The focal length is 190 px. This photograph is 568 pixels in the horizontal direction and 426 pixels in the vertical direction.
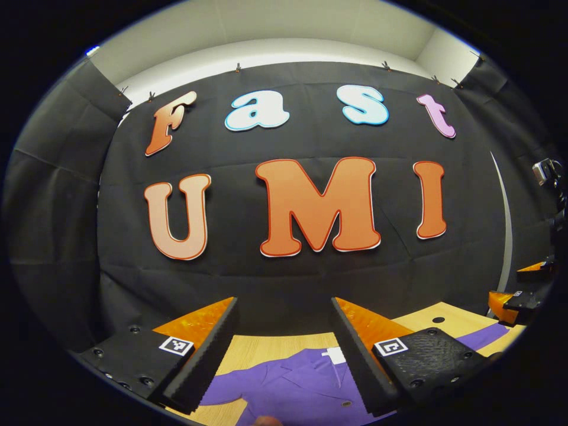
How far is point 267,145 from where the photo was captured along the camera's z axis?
1.550 feet

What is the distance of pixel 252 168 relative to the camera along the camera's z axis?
0.476 m

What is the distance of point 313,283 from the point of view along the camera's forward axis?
1.518 ft

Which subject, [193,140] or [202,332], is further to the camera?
[193,140]

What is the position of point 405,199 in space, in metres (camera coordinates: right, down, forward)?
(0.339, -0.045, 0.449)

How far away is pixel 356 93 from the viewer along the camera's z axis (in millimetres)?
451

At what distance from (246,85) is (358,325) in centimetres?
71.7

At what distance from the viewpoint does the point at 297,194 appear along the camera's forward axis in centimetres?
44.8

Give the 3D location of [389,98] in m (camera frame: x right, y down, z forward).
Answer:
(0.342, -0.425, 0.433)

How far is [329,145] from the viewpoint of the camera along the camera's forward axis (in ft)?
1.511

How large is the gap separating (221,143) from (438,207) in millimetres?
671

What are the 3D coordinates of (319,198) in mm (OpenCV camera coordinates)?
(84, -40, 447)

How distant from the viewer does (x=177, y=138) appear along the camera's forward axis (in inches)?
19.48

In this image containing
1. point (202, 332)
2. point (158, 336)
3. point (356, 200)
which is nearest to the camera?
point (158, 336)

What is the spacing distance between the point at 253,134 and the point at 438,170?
55.9 centimetres

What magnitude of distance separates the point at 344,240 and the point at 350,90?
0.521 m

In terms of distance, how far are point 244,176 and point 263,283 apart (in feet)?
1.071

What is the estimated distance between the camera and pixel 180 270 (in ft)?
1.522

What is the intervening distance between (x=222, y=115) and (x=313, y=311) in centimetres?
71.7

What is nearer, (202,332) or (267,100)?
(202,332)

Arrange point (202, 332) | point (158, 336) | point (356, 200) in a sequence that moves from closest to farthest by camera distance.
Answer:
point (158, 336), point (202, 332), point (356, 200)

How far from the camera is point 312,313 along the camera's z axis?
0.468 meters
